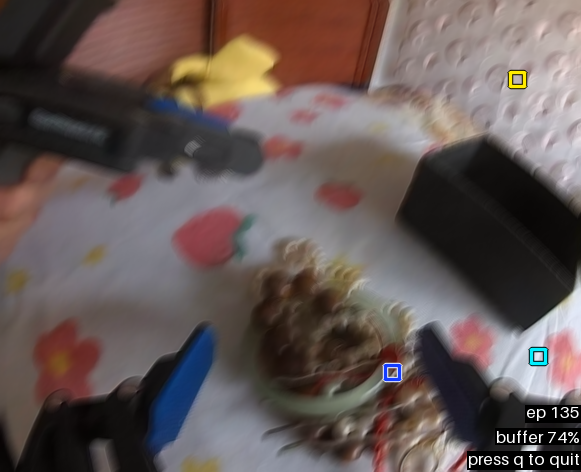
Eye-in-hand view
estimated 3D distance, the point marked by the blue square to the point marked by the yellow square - 205 cm
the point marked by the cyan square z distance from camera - 13 cm
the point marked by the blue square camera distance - 10 cm
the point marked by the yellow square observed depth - 120 cm
